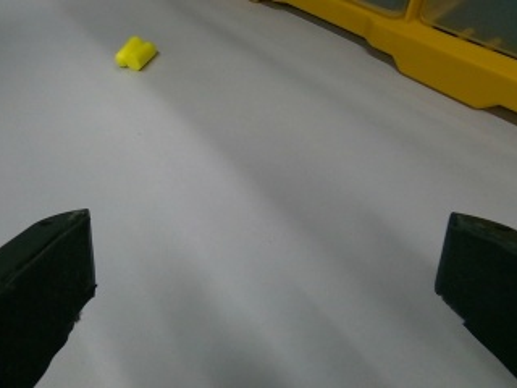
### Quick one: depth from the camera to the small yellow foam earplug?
It's roughly 25 cm from the lens.

